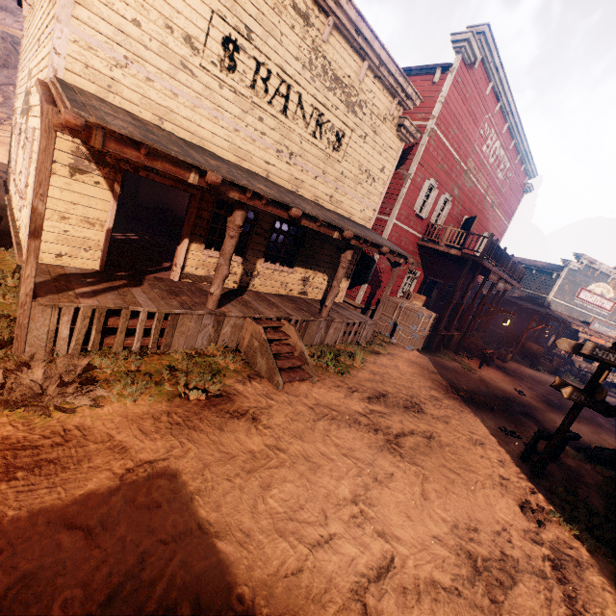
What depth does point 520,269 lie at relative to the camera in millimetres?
19750

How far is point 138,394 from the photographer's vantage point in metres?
4.90

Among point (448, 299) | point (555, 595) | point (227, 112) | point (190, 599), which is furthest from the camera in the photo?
point (448, 299)

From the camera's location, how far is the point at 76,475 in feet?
11.2

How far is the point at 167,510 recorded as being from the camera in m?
3.42

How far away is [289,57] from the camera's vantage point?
7.55m

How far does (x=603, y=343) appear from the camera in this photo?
2527 centimetres

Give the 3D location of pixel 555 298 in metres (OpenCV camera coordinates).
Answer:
(20.22, -0.75, 25.12)

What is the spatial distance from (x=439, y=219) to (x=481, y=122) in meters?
4.84

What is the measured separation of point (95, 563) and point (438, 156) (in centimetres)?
1628

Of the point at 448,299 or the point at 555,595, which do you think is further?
the point at 448,299

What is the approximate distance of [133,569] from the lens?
2812 millimetres

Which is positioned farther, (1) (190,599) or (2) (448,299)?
(2) (448,299)

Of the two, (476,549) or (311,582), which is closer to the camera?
(311,582)

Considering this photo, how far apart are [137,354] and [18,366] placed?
1.70 m

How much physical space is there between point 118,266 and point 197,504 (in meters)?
6.02

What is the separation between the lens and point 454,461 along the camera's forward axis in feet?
21.0

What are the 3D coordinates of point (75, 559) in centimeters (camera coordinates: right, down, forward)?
(-207, 224, 274)

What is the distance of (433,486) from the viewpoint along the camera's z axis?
213 inches

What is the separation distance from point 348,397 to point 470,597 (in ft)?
13.3

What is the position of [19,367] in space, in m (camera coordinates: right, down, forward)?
(-4.17, 0.86, 4.45)

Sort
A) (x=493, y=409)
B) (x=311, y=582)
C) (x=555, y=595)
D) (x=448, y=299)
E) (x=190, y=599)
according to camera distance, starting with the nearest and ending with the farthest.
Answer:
1. (x=190, y=599)
2. (x=311, y=582)
3. (x=555, y=595)
4. (x=493, y=409)
5. (x=448, y=299)

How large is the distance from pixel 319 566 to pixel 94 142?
19.7ft
